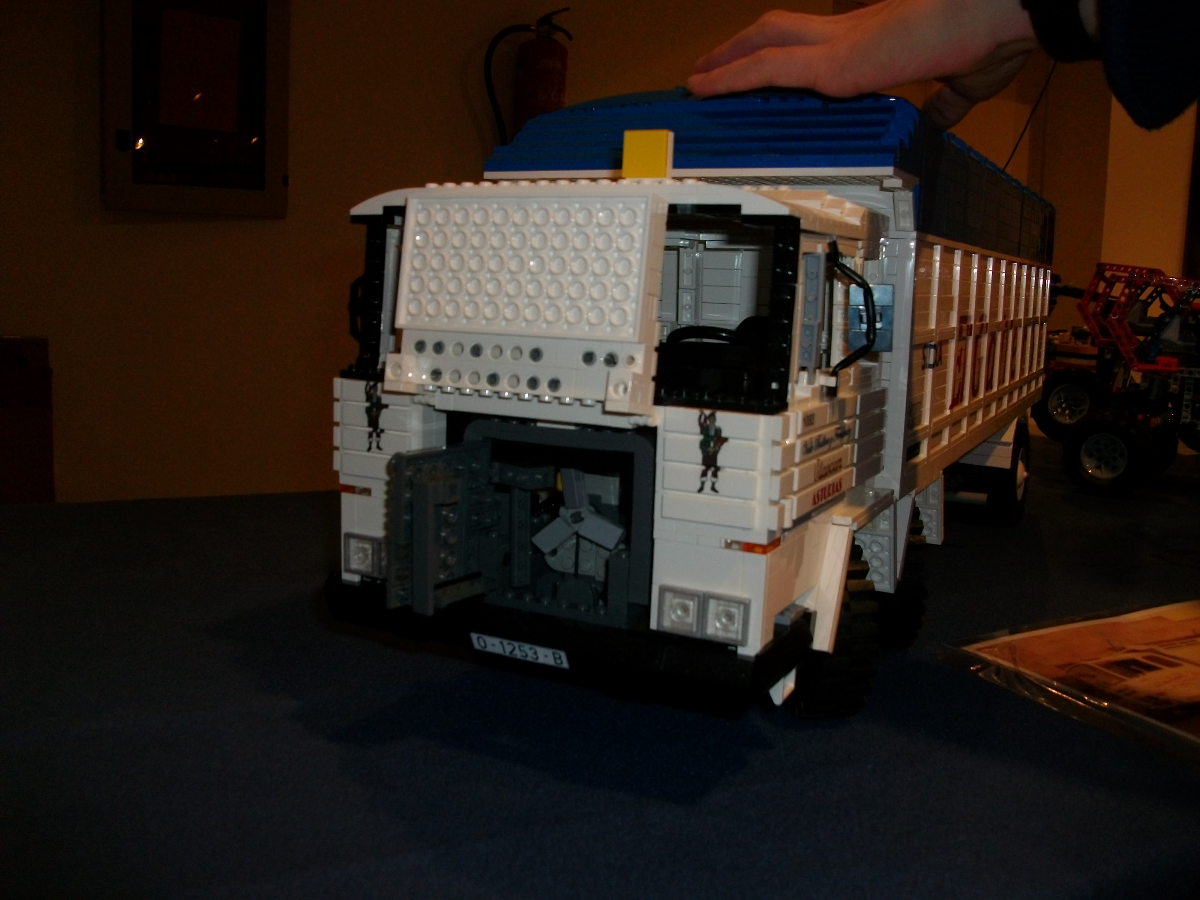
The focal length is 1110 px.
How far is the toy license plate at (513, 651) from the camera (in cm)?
40.3
